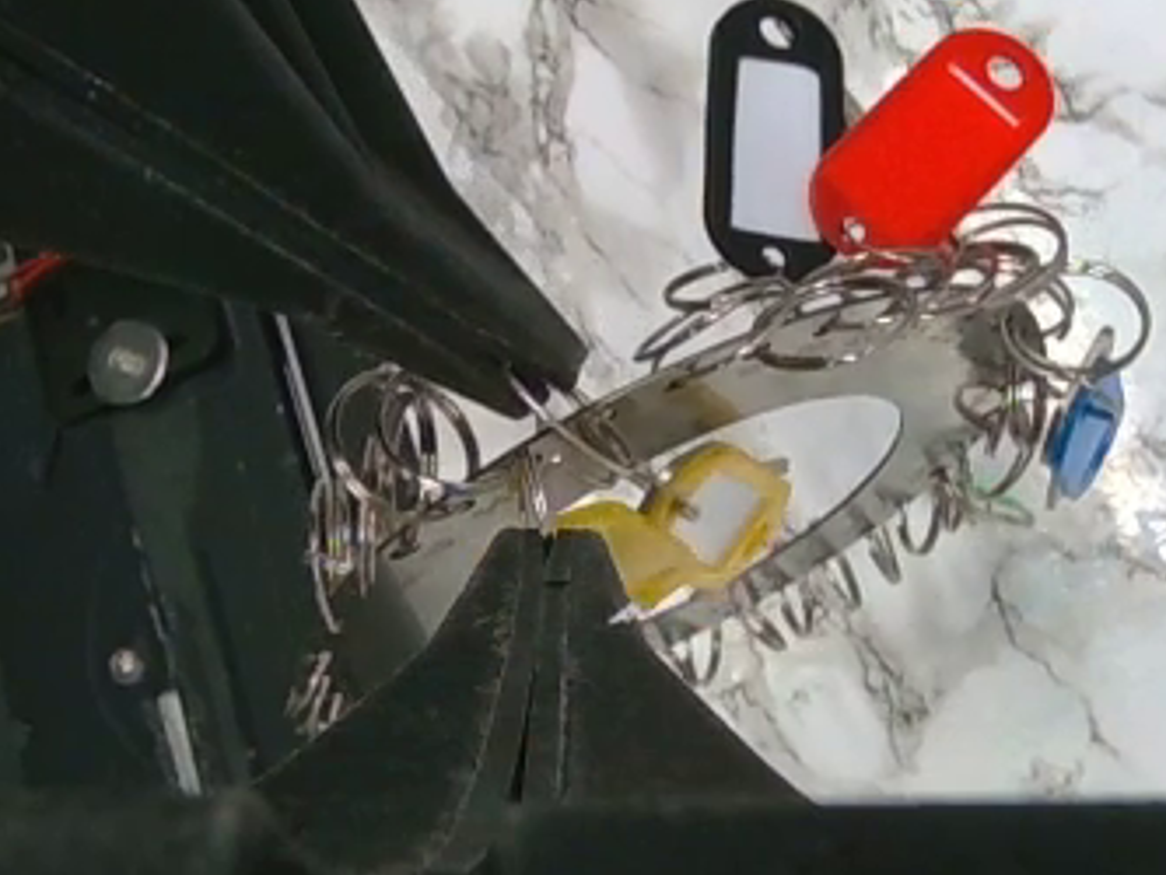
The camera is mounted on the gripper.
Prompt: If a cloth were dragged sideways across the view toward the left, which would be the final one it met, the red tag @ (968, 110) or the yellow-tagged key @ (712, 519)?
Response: the yellow-tagged key

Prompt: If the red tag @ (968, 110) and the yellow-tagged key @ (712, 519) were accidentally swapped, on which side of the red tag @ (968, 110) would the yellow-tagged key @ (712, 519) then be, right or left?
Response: right

